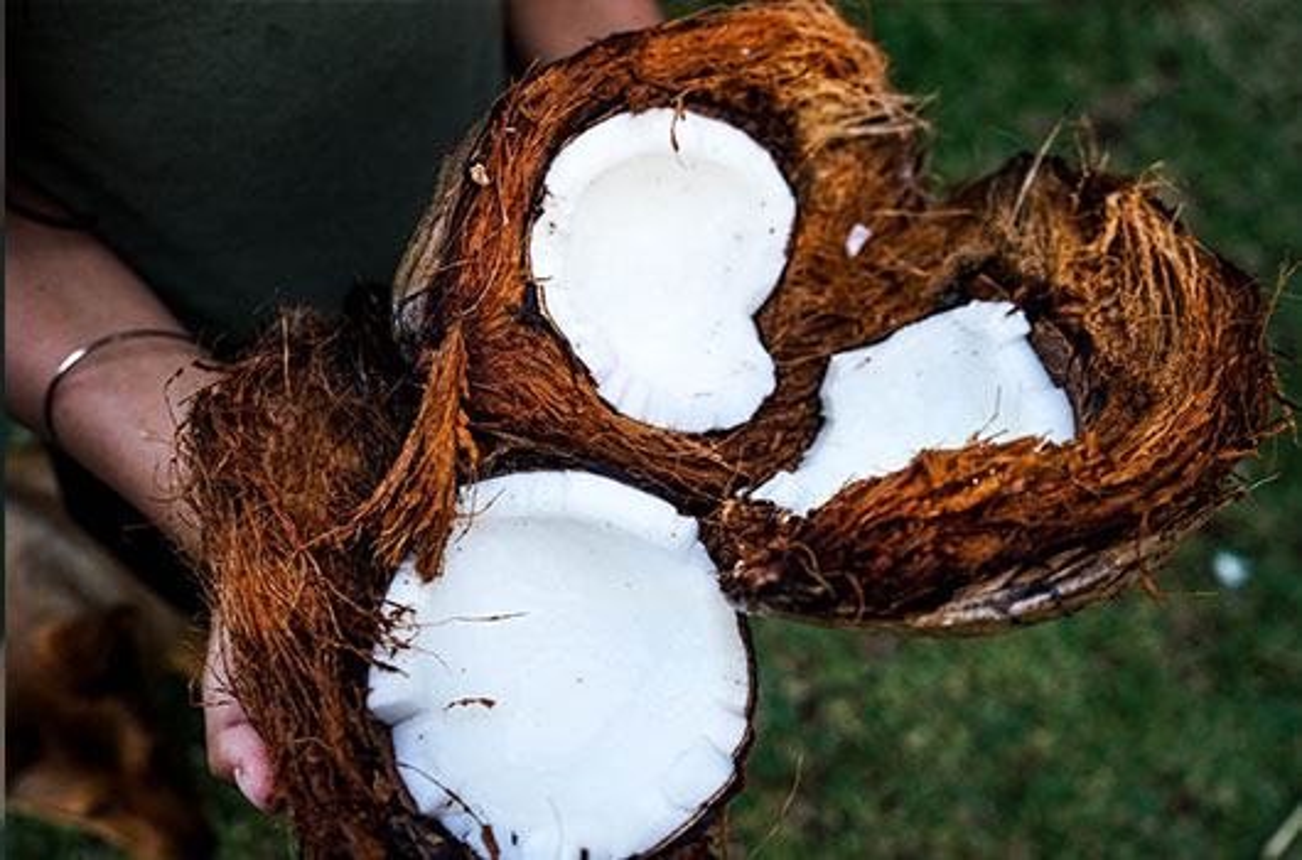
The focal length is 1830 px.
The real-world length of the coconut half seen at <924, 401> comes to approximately 0.116 m.
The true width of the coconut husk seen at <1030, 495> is 0.181 m.
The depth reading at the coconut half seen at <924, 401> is 0.680 m.
